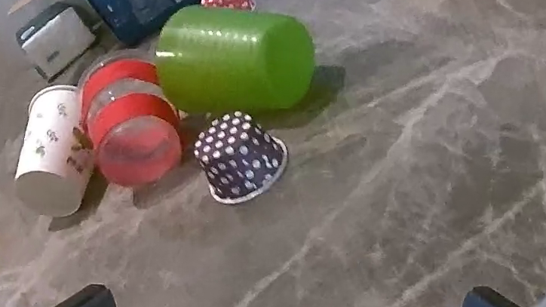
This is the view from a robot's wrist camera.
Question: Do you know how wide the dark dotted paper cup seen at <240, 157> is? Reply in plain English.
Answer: The dark dotted paper cup seen at <240, 157> is roughly 0.049 m across.

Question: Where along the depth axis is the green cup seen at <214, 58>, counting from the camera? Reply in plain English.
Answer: By my estimate, the green cup seen at <214, 58> is 0.332 m from the camera.

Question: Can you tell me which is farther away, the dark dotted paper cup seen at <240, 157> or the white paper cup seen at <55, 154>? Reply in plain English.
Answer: In terms of distance to the camera, between the dark dotted paper cup seen at <240, 157> and the white paper cup seen at <55, 154> the larger belongs to the white paper cup.

